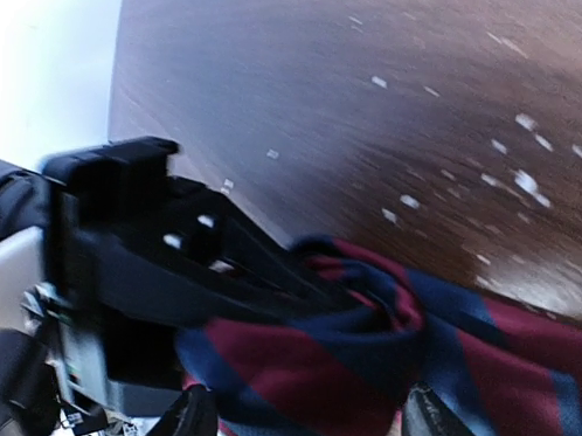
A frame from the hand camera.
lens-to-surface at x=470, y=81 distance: 98 mm
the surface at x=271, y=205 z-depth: 189 mm
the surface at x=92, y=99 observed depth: 611 mm
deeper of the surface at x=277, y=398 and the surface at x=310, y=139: The surface at x=310, y=139
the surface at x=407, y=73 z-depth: 116 mm
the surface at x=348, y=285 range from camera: 134 mm
